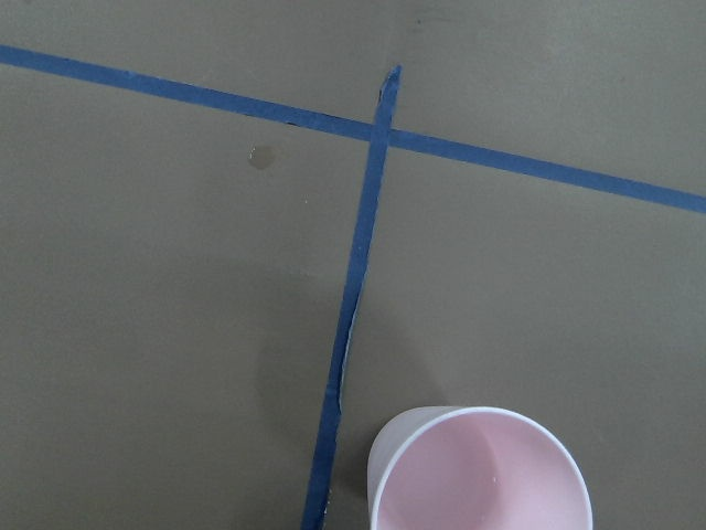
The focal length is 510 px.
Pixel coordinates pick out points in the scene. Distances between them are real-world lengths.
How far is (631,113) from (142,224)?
27.4 centimetres

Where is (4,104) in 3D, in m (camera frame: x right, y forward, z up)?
(-0.174, 0.254, 0.082)

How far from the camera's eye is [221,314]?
0.825 ft

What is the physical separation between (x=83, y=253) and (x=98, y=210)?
22 mm

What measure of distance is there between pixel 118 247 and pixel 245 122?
9.0 centimetres

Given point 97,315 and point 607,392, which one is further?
point 607,392

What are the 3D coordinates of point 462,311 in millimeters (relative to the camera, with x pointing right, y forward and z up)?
(56, 265, -23)

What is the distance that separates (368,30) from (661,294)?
0.705ft

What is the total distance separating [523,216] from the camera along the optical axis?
0.276 meters

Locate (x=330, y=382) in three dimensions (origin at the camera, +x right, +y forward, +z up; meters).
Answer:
(-0.011, 0.253, -0.056)

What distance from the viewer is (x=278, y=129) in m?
0.268

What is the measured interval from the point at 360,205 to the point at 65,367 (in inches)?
6.36

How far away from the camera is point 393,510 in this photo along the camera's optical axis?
246 mm

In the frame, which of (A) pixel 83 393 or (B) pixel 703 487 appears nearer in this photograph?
(A) pixel 83 393

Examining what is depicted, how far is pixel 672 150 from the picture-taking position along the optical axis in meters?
0.292

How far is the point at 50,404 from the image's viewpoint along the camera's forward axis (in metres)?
0.237

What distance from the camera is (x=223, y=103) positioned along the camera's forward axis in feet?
0.876

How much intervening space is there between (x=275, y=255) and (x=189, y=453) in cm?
10.2

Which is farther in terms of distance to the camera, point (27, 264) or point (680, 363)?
point (680, 363)

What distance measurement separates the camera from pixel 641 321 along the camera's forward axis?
10.82 inches

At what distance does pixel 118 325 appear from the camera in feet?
0.805
